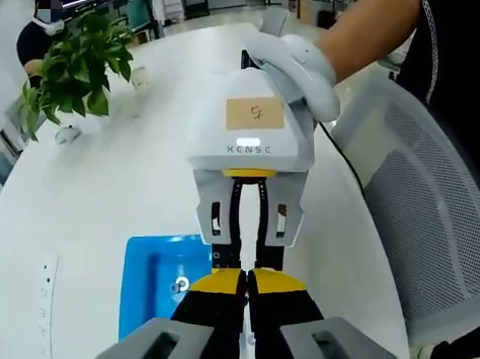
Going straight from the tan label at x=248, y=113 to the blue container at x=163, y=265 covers 26.6cm.
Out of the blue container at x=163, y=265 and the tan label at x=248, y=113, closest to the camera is the tan label.
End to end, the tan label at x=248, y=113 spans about 2.5cm.
